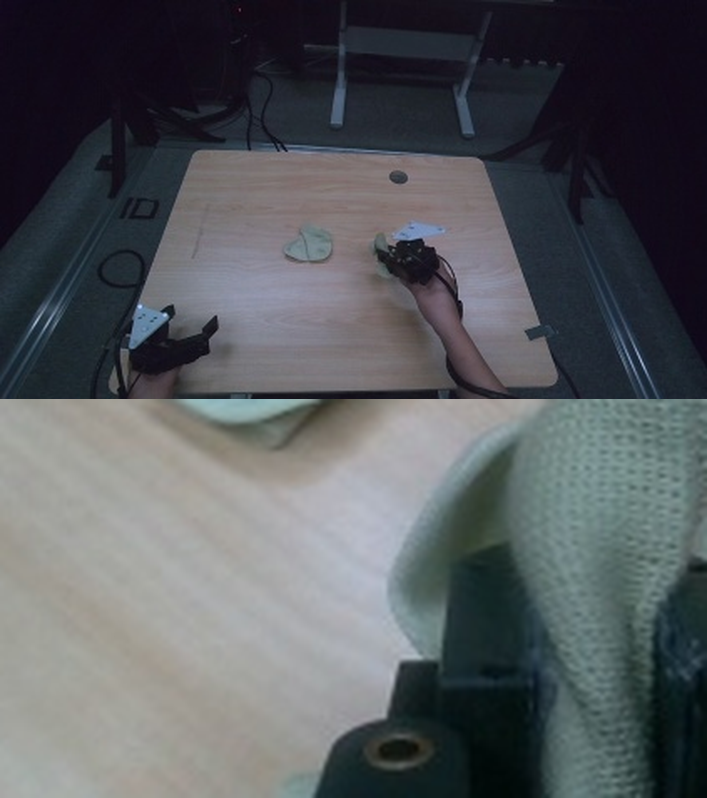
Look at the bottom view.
At what distance from the camera does the point at [124, 440] appear? Roughly is fine. Don't use digits.
Two hundred thirty-three millimetres

At what distance from the camera does the pale green sock at [626, 503] appear? Roughly is fine. Don't use digits.
Eighty-two millimetres

At what distance from the camera does the point at [681, 503] appear? Roughly is fine. Don't use digits.
Eighty-one millimetres

At what distance from the camera does the point at [305, 424] appear? Roughly is fine. Don't use digits.
Two hundred twenty-eight millimetres

At what distance from the camera does the point at [33, 725] appear? Roughly is fine. Don't use digits.
One hundred ninety-five millimetres

